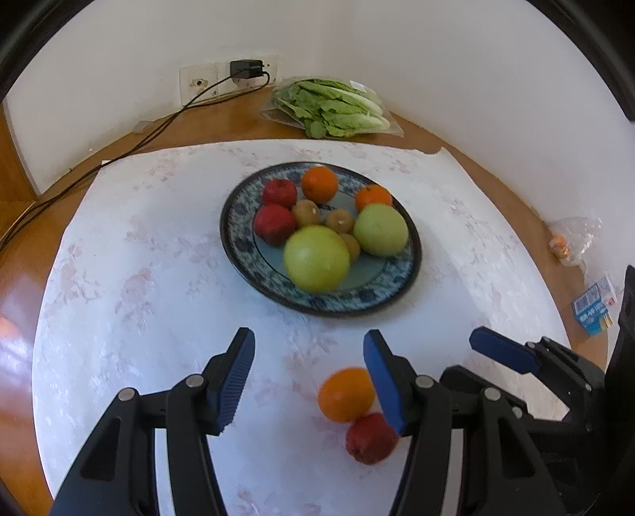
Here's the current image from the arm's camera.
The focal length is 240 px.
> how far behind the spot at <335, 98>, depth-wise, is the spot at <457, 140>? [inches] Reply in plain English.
The depth of the spot at <457, 140> exceeds that of the spot at <335, 98> by 5.4in.
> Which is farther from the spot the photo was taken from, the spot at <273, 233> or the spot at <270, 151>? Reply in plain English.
Between the spot at <273, 233> and the spot at <270, 151>, the greater distance from the camera belongs to the spot at <270, 151>.
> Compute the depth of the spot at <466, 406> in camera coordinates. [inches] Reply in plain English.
The range from the camera to the spot at <466, 406> is 2.5in.
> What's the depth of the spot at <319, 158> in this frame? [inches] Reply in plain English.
Along the camera's viewing axis, the spot at <319, 158> is 11.6in out.
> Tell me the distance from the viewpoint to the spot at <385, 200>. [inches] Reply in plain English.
The spot at <385, 200> sits 8.2in from the camera.
